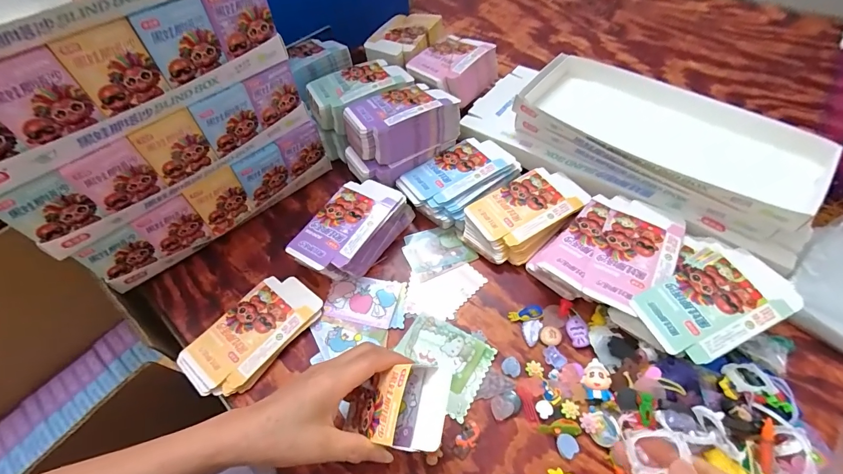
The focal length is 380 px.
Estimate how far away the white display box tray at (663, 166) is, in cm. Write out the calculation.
Edges: (536, 76), (818, 211)
Physical span ≈ 41.1 cm
Span in the image = √((818 - 536)² + (211 - 76)²) = 313 px
Distance = focal length × physical span / span in the image = 380 × 41.1 / 313 = 49.9 cm
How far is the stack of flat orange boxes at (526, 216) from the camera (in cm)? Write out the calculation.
Edges: (478, 252), (559, 173)
Physical span ≈ 15.4 cm
Span in the image = √((559 - 478)² + (252 - 173)²) = 113 px
Distance = focal length × physical span / span in the image = 380 × 15.4 / 113 = 51.8 cm
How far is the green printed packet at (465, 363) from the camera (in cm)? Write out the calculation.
Edges: (395, 346), (479, 388)
Physical span ≈ 10.7 cm
Span in the image = √((479 - 395)² + (388 - 346)²) = 94 px
Distance = focal length × physical span / span in the image = 380 × 10.7 / 94 = 43.3 cm
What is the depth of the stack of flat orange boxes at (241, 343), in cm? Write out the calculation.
Edges: (194, 387), (308, 287)
Physical span ≈ 18.1 cm
Span in the image = √((308 - 194)² + (387 - 287)²) = 152 px
Distance = focal length × physical span / span in the image = 380 × 18.1 / 152 = 45.3 cm
